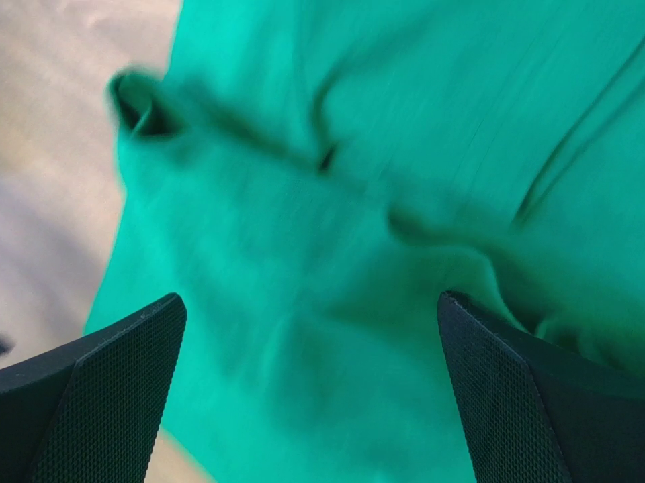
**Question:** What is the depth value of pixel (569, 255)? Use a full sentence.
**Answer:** The range from the camera to pixel (569, 255) is 0.137 m.

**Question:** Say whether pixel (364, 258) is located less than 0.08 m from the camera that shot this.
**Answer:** no

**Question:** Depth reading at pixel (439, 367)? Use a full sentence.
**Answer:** Seen from the camera, pixel (439, 367) lies at a depth of 0.158 m.

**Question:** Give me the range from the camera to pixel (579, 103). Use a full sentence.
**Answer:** The camera is separated from pixel (579, 103) by 0.122 m.

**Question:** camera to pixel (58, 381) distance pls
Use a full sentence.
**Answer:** The distance between the camera and pixel (58, 381) comes out to 0.080 m.

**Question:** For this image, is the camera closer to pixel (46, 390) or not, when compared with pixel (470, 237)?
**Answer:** yes

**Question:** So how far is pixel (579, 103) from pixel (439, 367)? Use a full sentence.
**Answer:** The segment joining pixel (579, 103) and pixel (439, 367) has a length of 0.097 m.

